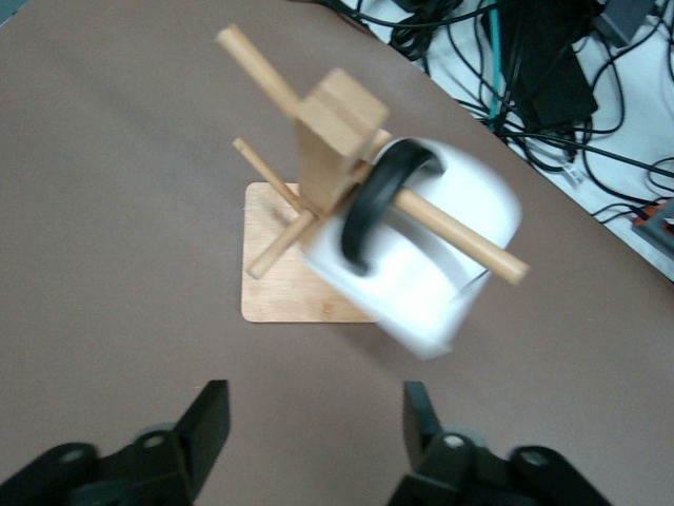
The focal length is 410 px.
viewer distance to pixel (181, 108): 491 millimetres.
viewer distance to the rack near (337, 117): 145 millimetres.
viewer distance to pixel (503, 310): 490 millimetres.
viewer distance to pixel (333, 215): 213 millimetres.
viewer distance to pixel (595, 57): 554 millimetres.
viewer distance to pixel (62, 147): 473 millimetres.
